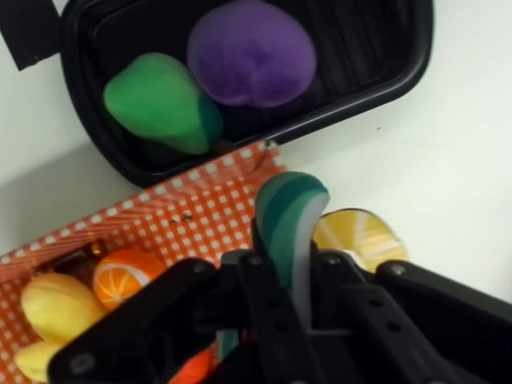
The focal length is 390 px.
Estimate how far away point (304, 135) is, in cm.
28.6
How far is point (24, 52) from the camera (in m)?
0.316
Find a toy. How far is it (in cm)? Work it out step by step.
Location: (252, 57)
Edge pixels: (188, 53), (314, 53)
Size in the image = 314 − 188 = 126 px
Real size ≈ 8.1 cm
Depth = focal length × real size / size in the image = 390 × 8.1 / 126 = 25.1 cm
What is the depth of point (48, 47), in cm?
31.4
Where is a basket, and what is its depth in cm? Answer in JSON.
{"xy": [183, 220], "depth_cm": 32.3}
